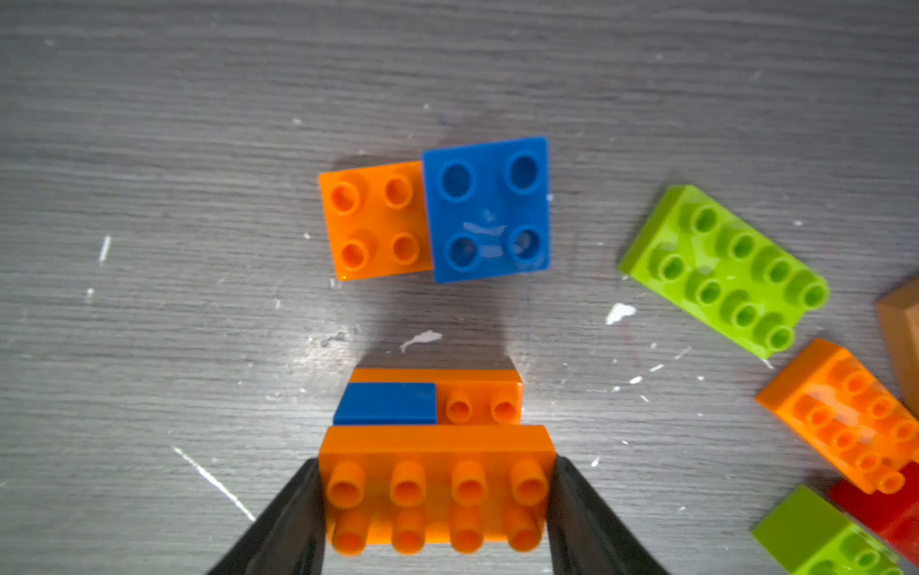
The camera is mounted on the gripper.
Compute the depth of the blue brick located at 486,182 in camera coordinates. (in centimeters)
8
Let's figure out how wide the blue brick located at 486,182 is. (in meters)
0.03
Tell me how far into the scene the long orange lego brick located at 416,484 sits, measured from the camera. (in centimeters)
8
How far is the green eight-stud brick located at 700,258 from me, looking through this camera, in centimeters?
10
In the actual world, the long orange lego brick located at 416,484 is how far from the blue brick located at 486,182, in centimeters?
7
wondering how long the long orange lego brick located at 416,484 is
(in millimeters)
56
